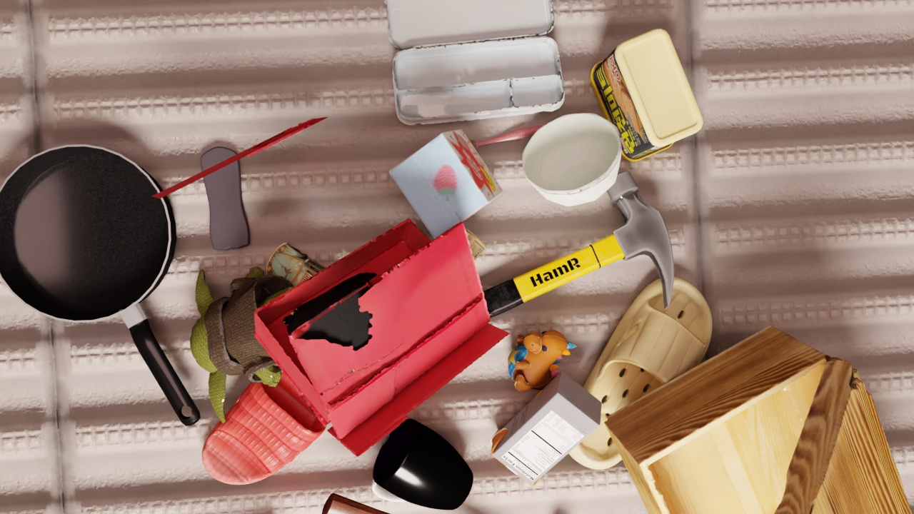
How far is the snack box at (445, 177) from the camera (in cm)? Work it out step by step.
Opposite edges: (409, 204), (480, 156)
Actual size ≈ 9.8 cm
Size in the image = √((480 - 409)² + (204 - 156)²) = 86 px
Focal length ≈ 660 px
Distance = focal length × actual size / size in the image = 660 × 9.8 / 86 = 75.2 cm
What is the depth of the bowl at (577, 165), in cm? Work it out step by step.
Opposite edges: (522, 160), (621, 160)
Actual size ≈ 11.7 cm
Size in the image = 621 - 522 = 99 px
Distance = focal length × actual size / size in the image = 660 × 11.7 / 99 = 78.0 cm
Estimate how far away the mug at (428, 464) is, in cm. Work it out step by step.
Opposite edges: (372, 474), (473, 474)
Actual size ≈ 12.0 cm
Size in the image = 473 - 372 = 101 px
Distance = focal length × actual size / size in the image = 660 × 12.0 / 101 = 78.4 cm
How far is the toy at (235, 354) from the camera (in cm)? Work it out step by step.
Opposite edges: (239, 277), (223, 422)
Actual size ≈ 16.5 cm
Size in the image = √((239 - 223)² + (422 - 277)²) = 146 px
Distance = focal length × actual size / size in the image = 660 × 16.5 / 146 = 74.6 cm
